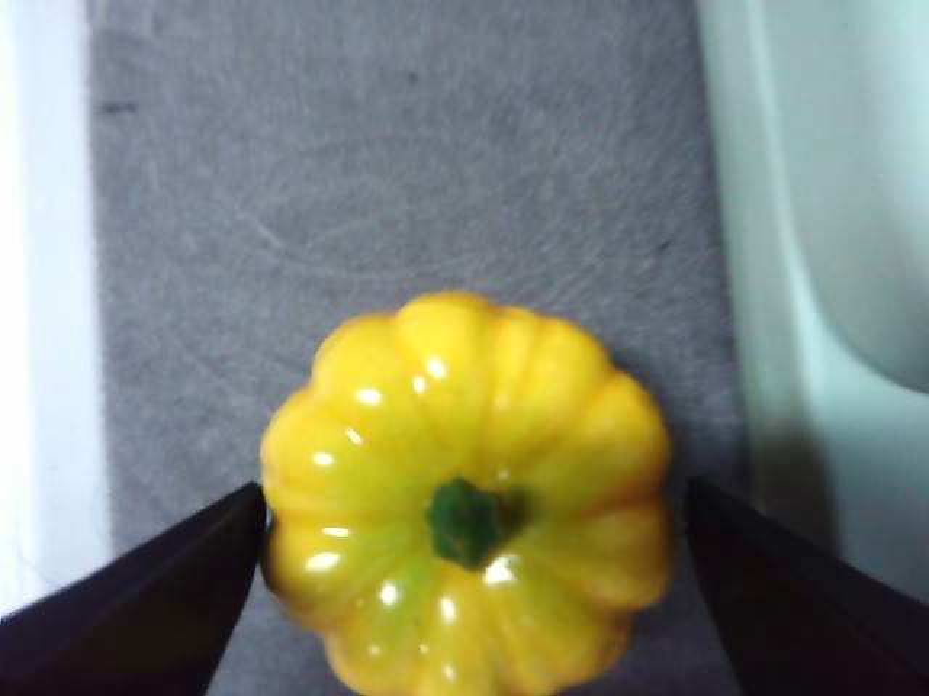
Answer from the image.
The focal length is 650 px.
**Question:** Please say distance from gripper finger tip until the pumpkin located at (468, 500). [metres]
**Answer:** Around 0.033 metres.

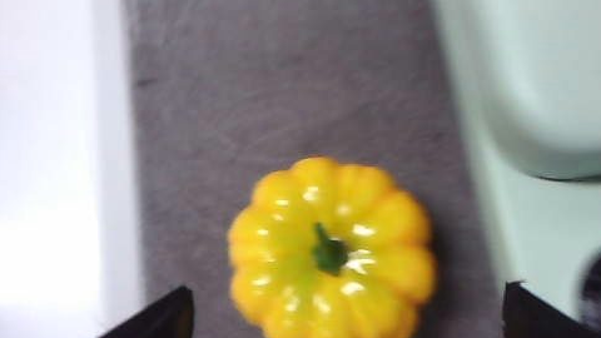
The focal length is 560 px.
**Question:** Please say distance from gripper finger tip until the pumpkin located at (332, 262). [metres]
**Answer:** Around 0.078 metres.

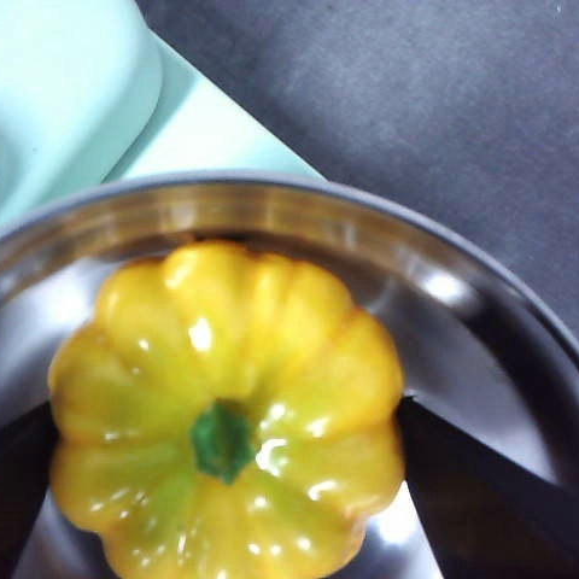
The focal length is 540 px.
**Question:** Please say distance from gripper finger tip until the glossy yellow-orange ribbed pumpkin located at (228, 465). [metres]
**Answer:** Around 0.032 metres.

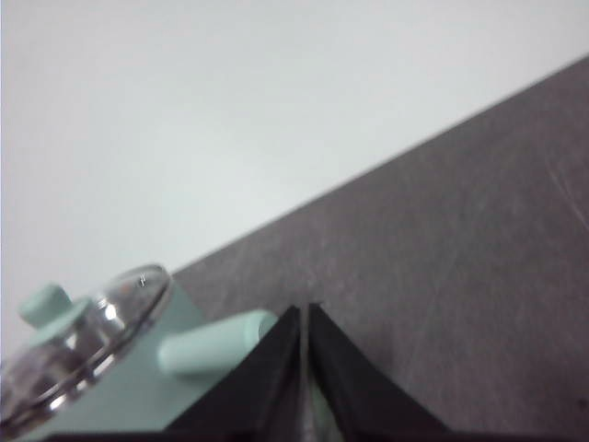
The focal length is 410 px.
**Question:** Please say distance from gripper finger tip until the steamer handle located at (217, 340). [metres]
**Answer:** Around 0.139 metres.

